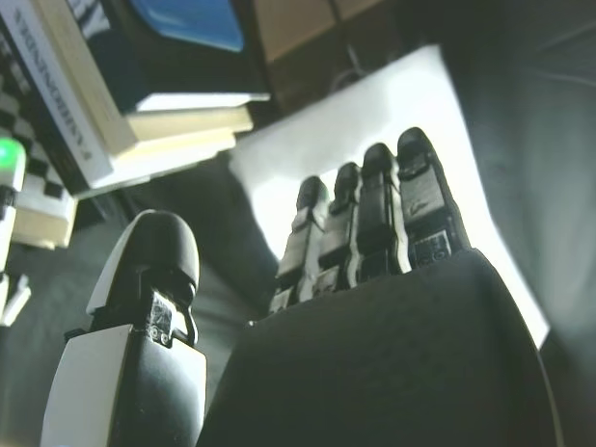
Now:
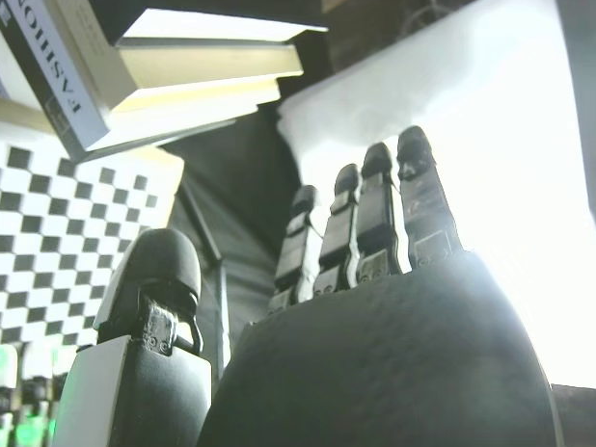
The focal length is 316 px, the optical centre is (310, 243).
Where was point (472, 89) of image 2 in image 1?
[391, 132]
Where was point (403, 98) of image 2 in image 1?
[337, 140]
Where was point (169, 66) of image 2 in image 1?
[159, 128]
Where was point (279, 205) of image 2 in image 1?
[234, 237]
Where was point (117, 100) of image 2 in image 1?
[122, 151]
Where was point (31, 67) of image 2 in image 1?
[47, 127]
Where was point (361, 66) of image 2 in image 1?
[300, 115]
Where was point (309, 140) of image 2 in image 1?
[259, 177]
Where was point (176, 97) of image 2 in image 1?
[160, 147]
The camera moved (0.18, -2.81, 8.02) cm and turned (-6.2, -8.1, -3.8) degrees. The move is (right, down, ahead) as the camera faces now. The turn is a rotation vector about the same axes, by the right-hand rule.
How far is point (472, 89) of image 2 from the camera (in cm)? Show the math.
In image 1: (391, 132)
Lens distortion: small
With the camera's turn undone = (391, 132) rotated by (6.2, 8.1, 3.8) degrees = (455, 93)
Disparity in x = 455 - 472 = -17 px
Pixels from centre = 455 - 310 = 145 px
Depth = (focal length * move right - pixels from centre * move ahead) / disparity = (316 * 0.18 - 145 * 8.02) / (-17) = (56.88 - 1162.9) / (-17) = -1106.02 / (-17) = 65.1 cm
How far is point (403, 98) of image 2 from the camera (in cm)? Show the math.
In image 1: (337, 140)
Lens distortion: small
With the camera's turn undone = (337, 140) rotated by (6.2, 8.1, 3.8) degrees = (394, 101)
Disparity in x = 394 - 403 = -9 px, too small to triangulate
Estimated depth ≈ 72.0 cm
